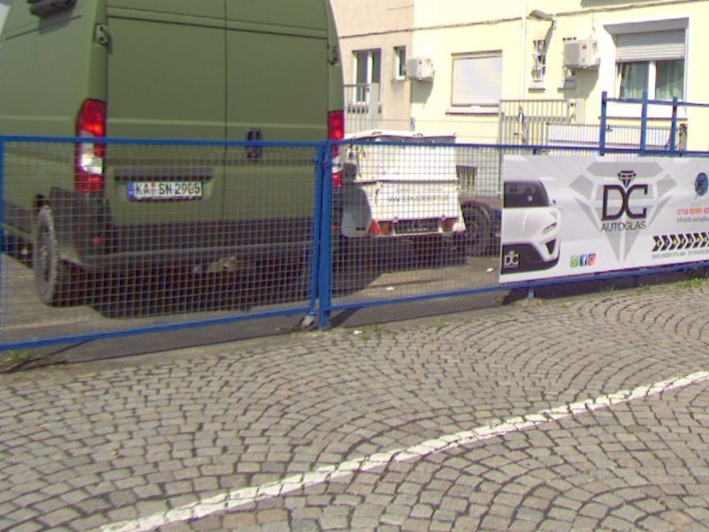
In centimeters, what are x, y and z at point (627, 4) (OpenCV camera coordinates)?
(519, -477, 1605)

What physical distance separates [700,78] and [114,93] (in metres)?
11.7

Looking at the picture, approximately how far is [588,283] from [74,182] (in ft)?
15.6

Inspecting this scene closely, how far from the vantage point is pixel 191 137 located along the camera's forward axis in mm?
5675

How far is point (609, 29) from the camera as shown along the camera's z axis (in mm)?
16603

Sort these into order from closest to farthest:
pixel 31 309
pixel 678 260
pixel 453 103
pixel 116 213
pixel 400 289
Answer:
pixel 116 213 < pixel 31 309 < pixel 400 289 < pixel 678 260 < pixel 453 103

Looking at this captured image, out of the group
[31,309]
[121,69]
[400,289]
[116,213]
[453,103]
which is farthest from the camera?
[453,103]

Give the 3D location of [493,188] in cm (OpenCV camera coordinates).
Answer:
(110, -58, 702)

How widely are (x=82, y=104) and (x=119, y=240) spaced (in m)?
0.96

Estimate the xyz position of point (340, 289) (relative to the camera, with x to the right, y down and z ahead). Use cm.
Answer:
(-10, 18, 785)

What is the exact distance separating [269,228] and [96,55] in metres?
1.71

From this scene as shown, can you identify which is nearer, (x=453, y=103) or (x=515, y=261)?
(x=515, y=261)

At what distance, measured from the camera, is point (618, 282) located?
8333mm

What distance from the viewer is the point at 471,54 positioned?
20.3 metres

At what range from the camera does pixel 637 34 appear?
16.2 metres

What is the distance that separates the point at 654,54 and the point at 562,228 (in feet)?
32.6

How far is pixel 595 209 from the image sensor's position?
25.1ft

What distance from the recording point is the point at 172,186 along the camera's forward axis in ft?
21.9

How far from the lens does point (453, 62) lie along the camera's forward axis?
20.8 meters

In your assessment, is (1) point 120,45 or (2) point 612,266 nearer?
(1) point 120,45

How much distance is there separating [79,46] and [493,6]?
14.6m

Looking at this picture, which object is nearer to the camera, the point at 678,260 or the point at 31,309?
the point at 31,309

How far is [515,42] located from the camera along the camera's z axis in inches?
743
